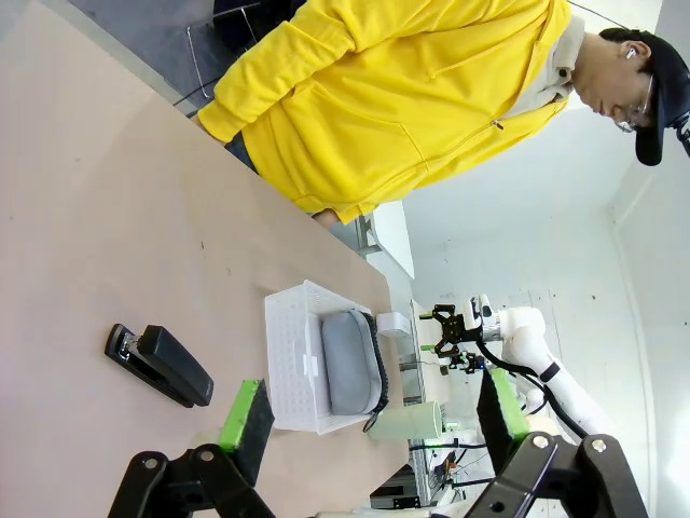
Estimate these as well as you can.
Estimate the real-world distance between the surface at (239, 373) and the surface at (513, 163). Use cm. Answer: 267.0
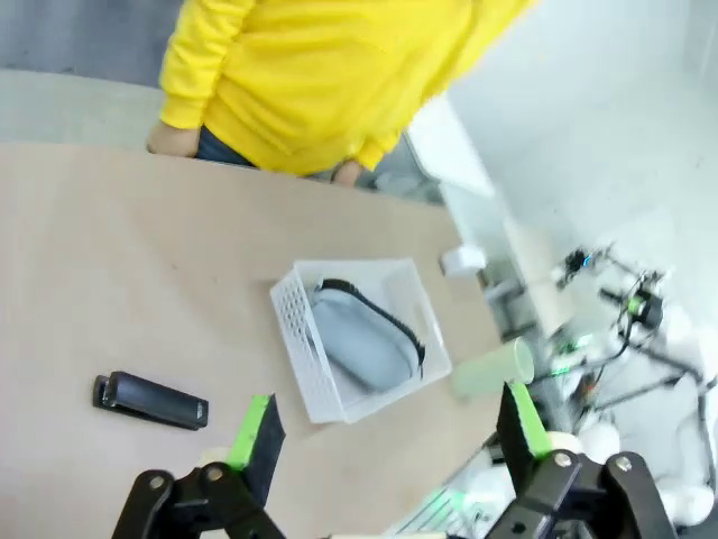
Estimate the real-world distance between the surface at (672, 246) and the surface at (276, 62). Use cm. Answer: 289.8
